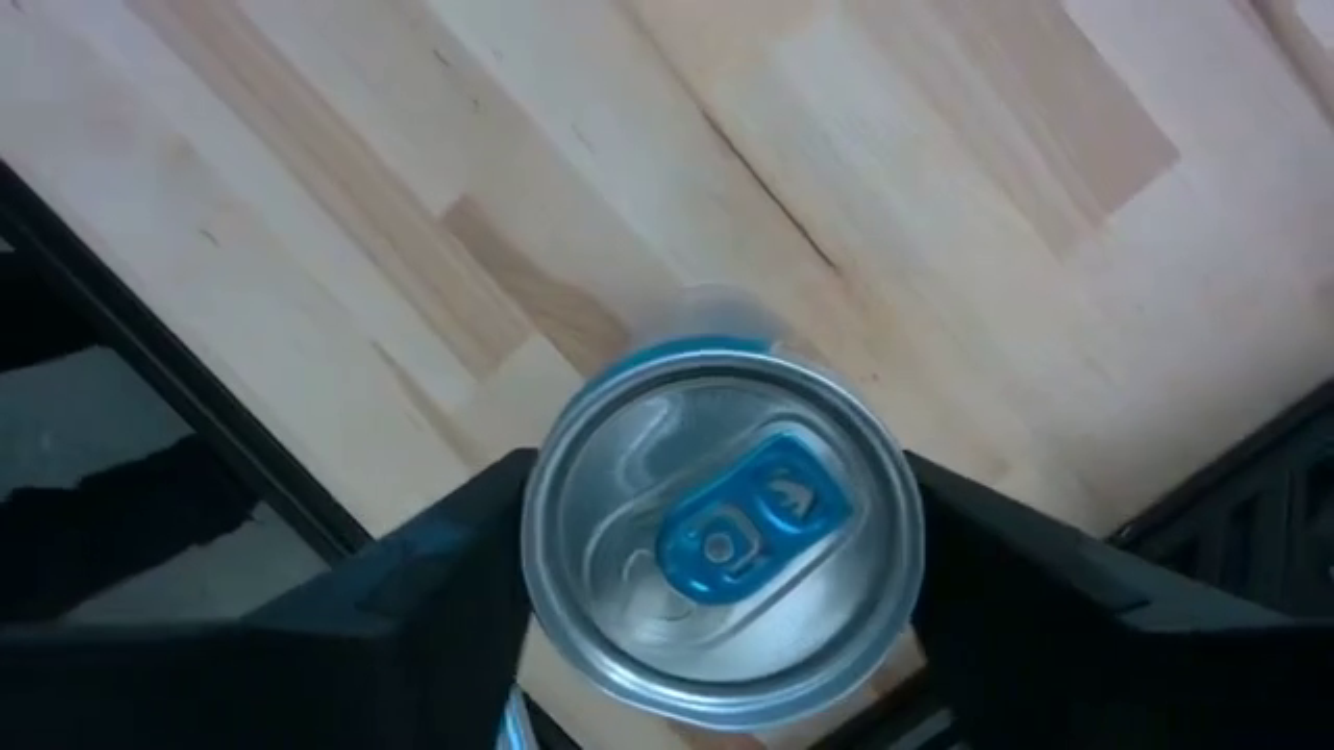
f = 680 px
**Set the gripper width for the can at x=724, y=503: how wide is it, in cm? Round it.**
Around 5cm

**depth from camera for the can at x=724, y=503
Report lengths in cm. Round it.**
Around 9cm

